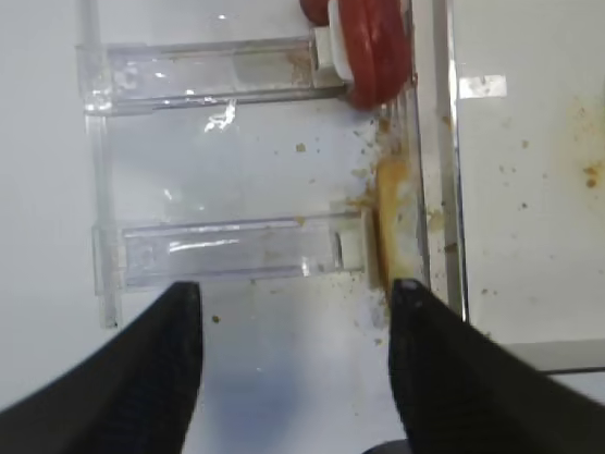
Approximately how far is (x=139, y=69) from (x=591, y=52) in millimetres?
253

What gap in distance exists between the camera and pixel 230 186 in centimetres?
30.1

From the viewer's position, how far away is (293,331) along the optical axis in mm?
308

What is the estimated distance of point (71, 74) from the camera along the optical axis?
29.4 cm

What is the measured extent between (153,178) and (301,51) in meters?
0.110

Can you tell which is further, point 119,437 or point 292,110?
point 292,110

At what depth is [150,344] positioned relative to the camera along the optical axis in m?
0.088

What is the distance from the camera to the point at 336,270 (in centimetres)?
30.6

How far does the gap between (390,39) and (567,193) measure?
14.0 centimetres

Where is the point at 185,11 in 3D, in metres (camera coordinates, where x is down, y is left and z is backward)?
(-0.121, 0.066, -0.293)

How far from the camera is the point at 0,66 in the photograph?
0.293 metres

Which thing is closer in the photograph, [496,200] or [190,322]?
[190,322]

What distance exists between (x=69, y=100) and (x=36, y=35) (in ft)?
0.132

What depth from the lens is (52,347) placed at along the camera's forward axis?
0.305 meters

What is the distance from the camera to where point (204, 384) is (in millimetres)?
309

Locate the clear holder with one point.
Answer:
(232, 252)

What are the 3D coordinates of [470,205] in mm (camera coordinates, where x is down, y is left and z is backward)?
(-12, -95, -303)

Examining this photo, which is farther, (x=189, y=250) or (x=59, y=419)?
(x=189, y=250)
